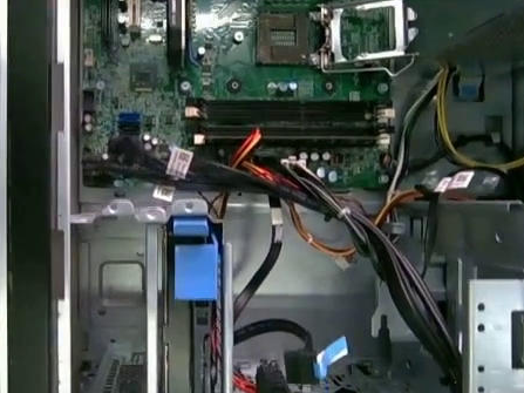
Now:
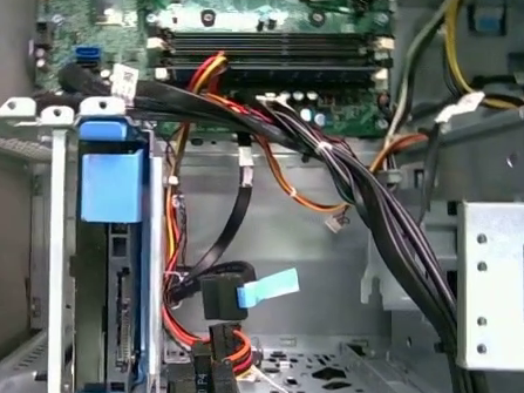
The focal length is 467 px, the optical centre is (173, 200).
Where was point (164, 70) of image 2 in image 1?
[201, 136]
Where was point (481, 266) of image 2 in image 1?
[480, 328]
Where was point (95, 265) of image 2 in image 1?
[183, 332]
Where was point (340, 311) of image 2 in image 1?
[348, 336]
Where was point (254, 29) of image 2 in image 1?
[275, 97]
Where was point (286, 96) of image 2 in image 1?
[305, 158]
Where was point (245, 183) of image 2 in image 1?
[277, 239]
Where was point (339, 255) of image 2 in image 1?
[346, 288]
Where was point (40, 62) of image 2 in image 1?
[87, 127]
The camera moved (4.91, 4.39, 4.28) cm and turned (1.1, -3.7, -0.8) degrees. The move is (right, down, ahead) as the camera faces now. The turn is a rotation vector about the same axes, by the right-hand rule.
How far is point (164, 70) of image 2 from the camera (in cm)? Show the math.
Same point in image 1: (201, 136)
Lens distortion: small
With the camera's turn undone = (201, 136) rotated by (-1.1, 3.7, 0.8) degrees = (232, 145)
Parallax in y = 145 - 70 = 75 px
Pixels from centre = 145 - 200 = -55 px
Depth = (focal length * move down - pixels from centre * move ahead) / parallax = (467 * 4.39 - (-55) * 4.28) / 75 = (2050.13 - (-235.4)) / 75 = 2285.53 / 75 = 30.5 cm
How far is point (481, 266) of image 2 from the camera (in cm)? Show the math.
Same point in image 1: (480, 328)
Lens distortion: small
With the camera's turn undone = (480, 328) rotated by (-1.1, 3.7, 0.8) degrees = (525, 349)
Parallax in y = 349 - 266 = 83 px
Pixels from centre = 349 - 200 = 149 px
Depth = (focal length * move down - pixels from centre * move ahead) / parallax = (467 * 4.39 - 149 * 4.28) / 83 = (2050.13 - 637.72) / 83 = 1412.41 / 83 = 17.0 cm
